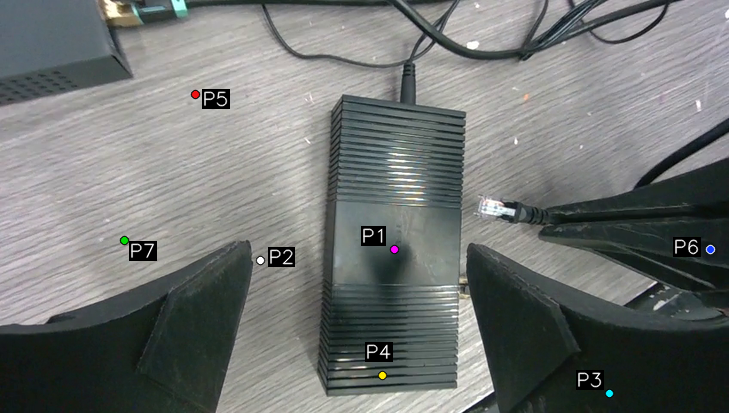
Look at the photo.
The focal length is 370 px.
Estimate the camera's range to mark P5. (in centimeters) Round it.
18 centimeters.
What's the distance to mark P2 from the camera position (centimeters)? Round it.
19 centimeters.
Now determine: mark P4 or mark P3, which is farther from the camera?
Mark P4.
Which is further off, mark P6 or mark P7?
Mark P7.
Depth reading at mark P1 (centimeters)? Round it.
18 centimeters.
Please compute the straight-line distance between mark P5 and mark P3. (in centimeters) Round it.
19 centimeters.
